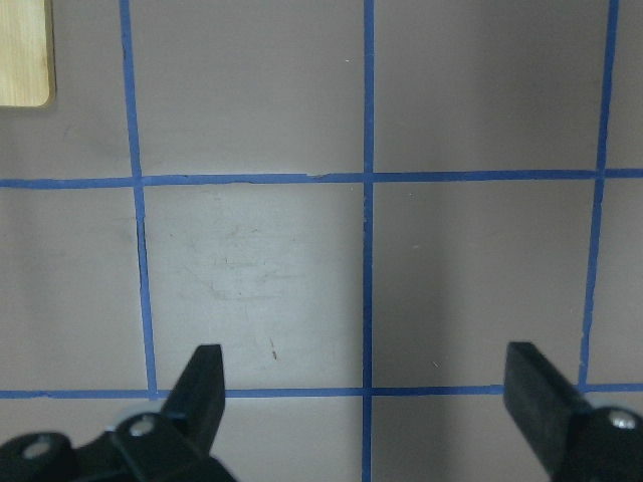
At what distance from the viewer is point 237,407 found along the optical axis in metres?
0.53

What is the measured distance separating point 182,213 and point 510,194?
34.3cm

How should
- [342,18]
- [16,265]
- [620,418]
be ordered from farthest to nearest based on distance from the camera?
[16,265], [342,18], [620,418]

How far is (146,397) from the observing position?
525 mm

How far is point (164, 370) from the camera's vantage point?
0.52m

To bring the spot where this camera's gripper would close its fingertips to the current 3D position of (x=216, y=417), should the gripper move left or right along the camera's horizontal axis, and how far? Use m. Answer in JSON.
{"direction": "left", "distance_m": 0.044}

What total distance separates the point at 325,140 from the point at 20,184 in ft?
1.05

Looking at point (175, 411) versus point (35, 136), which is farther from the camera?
point (35, 136)

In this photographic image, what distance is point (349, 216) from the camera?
49.2 centimetres

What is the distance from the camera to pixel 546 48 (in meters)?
0.47

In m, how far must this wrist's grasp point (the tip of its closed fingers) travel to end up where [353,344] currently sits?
0.36

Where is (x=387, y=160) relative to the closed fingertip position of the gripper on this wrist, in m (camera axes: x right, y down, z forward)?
(0.048, -0.120, 0.324)

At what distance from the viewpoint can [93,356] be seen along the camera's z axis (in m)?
0.52

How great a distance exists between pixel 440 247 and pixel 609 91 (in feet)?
0.75

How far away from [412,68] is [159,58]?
0.25m

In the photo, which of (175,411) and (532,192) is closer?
(175,411)

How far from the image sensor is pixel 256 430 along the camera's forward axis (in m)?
0.53

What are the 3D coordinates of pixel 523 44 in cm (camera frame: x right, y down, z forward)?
(19.3, -19.3, 46.5)

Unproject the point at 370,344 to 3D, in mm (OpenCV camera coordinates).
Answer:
(44, 116, 515)

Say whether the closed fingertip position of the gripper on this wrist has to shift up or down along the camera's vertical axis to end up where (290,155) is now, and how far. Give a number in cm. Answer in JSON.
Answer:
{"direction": "up", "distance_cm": 12.5}

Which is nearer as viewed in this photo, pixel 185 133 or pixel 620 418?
pixel 620 418

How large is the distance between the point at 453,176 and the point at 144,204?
1.059 feet

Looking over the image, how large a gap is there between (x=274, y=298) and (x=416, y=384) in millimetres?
184

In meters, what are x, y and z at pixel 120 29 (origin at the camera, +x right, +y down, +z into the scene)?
(-0.207, -0.207, 0.461)

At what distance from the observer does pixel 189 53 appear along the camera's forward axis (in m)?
0.47

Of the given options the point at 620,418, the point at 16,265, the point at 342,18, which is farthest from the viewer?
the point at 16,265

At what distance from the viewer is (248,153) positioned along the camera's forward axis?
48.1 centimetres
